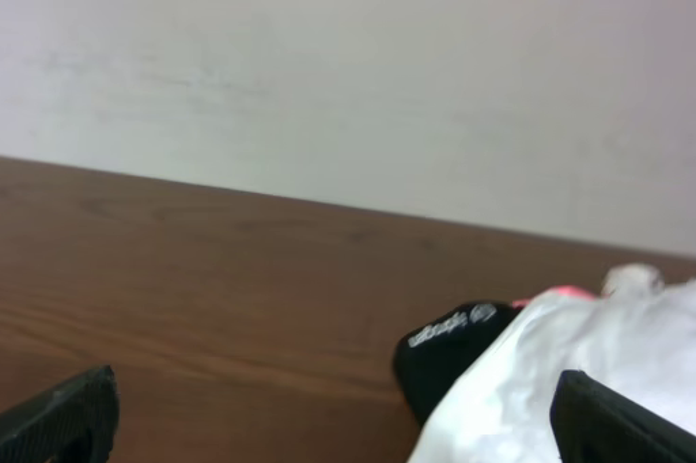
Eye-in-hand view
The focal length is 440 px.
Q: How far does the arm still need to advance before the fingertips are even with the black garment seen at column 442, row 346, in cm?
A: ~19.6 centimetres
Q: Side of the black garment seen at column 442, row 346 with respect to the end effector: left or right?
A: Right
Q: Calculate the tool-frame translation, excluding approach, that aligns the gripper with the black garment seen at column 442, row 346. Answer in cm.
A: 7.9 centimetres right, then 13.7 centimetres down
